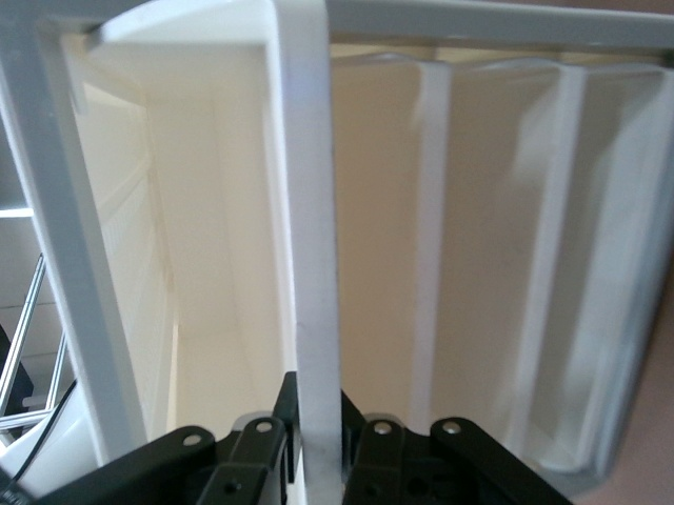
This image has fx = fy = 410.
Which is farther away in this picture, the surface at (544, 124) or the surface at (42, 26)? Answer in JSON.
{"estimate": "surface at (544, 124)"}
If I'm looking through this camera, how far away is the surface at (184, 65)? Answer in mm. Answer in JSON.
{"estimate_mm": 204}
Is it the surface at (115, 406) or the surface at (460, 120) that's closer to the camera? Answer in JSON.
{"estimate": "surface at (115, 406)"}
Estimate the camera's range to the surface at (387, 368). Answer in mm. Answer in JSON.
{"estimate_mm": 219}
